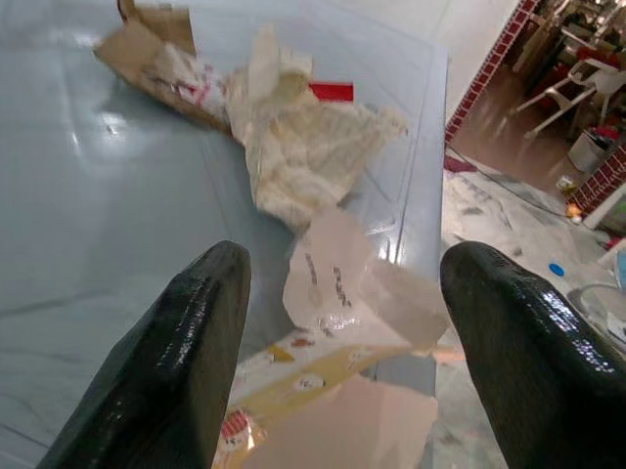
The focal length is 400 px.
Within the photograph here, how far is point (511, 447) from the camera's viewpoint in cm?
7.0

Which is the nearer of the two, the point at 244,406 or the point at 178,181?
the point at 244,406

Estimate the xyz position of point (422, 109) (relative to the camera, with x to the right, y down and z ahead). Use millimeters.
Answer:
(120, -130, 427)

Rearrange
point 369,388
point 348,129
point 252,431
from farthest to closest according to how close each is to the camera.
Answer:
point 348,129, point 369,388, point 252,431

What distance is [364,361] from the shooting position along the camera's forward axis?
15.4 cm

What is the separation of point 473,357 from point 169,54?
28.2 cm

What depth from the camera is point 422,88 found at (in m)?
0.486

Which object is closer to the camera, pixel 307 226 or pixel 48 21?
pixel 307 226

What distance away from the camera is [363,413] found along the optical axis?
14.0 centimetres

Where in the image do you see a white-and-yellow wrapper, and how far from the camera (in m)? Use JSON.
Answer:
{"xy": [337, 293], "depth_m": 0.181}

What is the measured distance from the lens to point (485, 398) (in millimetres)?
81

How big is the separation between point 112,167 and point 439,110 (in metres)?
0.361

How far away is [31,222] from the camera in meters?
0.157

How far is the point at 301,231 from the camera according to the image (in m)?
0.206

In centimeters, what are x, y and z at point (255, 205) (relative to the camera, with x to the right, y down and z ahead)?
(-2.9, -1.3, 20.7)

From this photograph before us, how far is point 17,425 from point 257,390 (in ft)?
0.219

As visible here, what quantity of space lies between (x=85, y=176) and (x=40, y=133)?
3.9cm

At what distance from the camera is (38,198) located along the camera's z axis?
167mm
